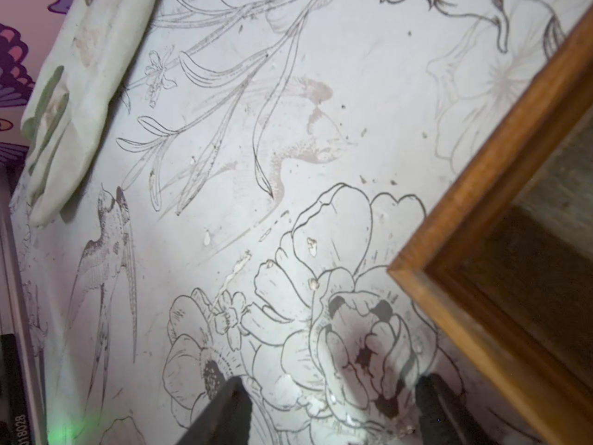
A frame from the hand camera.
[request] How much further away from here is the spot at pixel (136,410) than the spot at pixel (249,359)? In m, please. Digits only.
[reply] 0.050
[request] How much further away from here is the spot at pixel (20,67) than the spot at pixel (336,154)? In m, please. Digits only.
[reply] 0.253
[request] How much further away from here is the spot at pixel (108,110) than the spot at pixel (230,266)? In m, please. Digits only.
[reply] 0.088
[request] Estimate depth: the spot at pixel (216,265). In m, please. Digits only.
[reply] 0.163
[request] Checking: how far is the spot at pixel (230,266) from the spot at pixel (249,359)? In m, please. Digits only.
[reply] 0.041
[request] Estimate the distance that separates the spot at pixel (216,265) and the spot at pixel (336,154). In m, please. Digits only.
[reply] 0.081
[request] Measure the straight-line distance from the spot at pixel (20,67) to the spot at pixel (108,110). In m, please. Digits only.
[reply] 0.227
